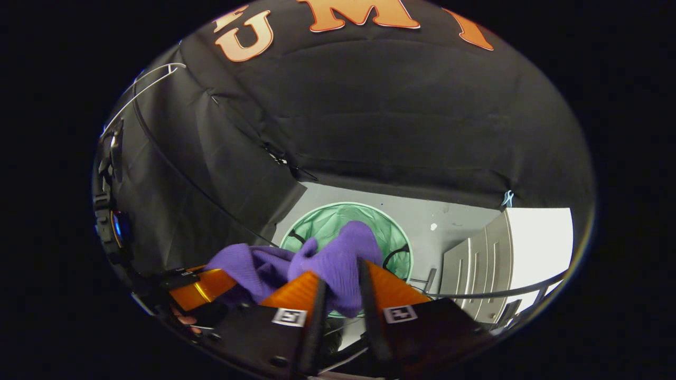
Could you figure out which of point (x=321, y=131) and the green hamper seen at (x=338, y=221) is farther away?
Point (x=321, y=131)
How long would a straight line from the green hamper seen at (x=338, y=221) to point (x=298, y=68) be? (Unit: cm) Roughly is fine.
66 centimeters
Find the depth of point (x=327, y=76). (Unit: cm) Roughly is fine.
48 centimeters
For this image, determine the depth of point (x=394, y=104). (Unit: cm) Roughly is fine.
53 centimeters
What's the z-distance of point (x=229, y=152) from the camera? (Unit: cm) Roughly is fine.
80 centimeters
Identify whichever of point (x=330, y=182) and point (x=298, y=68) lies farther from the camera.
Point (x=330, y=182)
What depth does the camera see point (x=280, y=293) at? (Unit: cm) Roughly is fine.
9 centimeters
